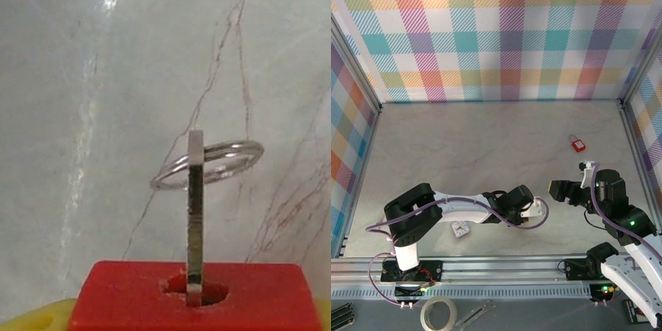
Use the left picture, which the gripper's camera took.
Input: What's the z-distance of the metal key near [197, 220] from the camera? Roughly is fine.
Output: 0.08 meters
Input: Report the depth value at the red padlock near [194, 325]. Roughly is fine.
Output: 0.07 meters
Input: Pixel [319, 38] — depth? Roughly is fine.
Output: 0.10 meters
